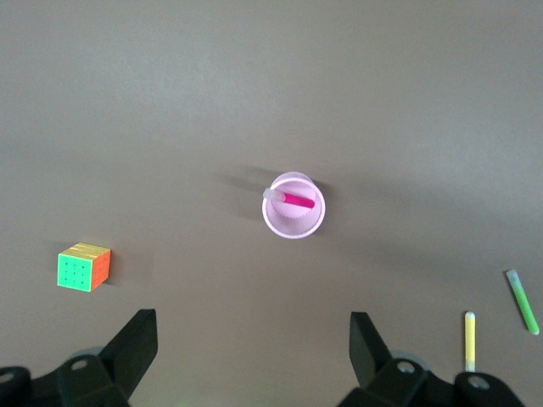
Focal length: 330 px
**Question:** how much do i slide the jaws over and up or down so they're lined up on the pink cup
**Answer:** 3.9cm right; 0.5cm up.

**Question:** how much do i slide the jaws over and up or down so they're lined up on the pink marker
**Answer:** 0.5cm right; 5.4cm up.

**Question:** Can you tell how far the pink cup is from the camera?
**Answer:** About 55.7cm.

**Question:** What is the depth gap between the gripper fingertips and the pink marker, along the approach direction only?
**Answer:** About 29.9cm.

